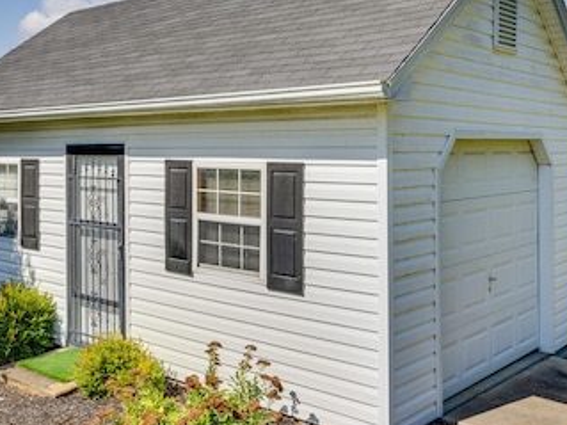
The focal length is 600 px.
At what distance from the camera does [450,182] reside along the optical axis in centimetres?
704

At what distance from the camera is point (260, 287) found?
655 cm

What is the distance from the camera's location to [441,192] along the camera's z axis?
6.87 meters

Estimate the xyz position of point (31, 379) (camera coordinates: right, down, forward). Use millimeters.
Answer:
(-3152, 2060, 7492)

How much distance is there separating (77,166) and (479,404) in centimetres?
600

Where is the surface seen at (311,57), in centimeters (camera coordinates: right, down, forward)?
(29, -163, 616)

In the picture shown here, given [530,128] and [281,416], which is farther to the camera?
[530,128]

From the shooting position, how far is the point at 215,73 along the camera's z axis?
22.4 ft

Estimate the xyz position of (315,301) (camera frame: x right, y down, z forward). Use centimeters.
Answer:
(31, 88, 619)

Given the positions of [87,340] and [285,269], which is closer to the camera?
[285,269]

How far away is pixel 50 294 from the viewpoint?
8.89 meters

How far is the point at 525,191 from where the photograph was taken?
343 inches

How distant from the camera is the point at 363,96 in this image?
5255mm

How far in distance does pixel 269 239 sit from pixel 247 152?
3.21 ft

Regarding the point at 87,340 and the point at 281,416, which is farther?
the point at 87,340

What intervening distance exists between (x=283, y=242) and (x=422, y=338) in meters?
1.69

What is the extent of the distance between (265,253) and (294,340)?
3.07 feet

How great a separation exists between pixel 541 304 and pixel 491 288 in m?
1.74

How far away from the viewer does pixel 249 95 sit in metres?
6.02

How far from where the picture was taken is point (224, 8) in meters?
8.87

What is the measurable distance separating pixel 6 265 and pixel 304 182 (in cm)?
595
